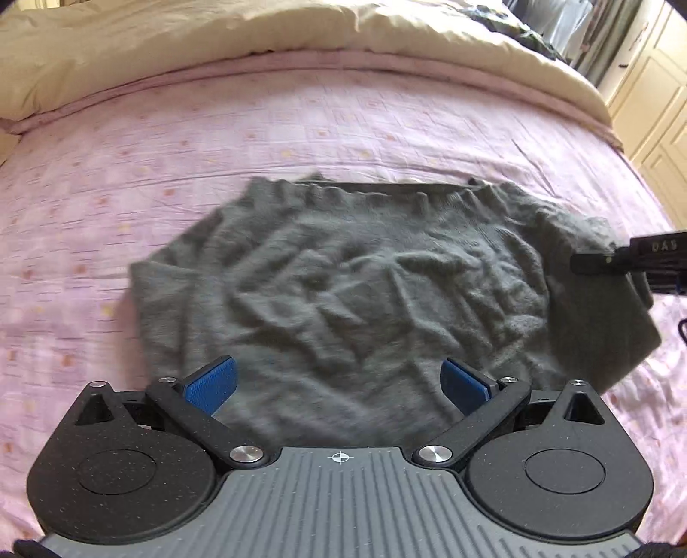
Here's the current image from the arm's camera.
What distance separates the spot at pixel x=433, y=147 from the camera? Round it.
0.34 m
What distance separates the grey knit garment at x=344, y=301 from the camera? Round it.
0.21 m
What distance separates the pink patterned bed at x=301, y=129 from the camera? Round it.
0.33 m
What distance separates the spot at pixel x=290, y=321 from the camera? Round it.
0.20 m
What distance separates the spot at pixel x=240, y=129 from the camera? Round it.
0.33 m
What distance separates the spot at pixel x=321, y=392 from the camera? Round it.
0.18 m
